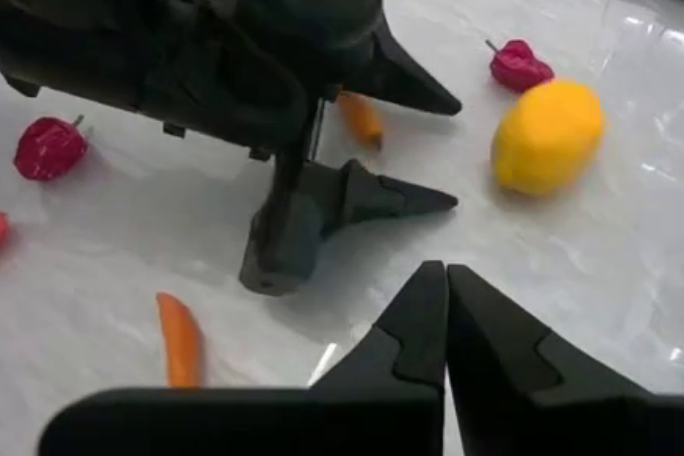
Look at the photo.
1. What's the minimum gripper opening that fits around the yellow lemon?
0.049 m
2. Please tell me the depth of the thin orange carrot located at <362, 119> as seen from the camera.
0.299 m
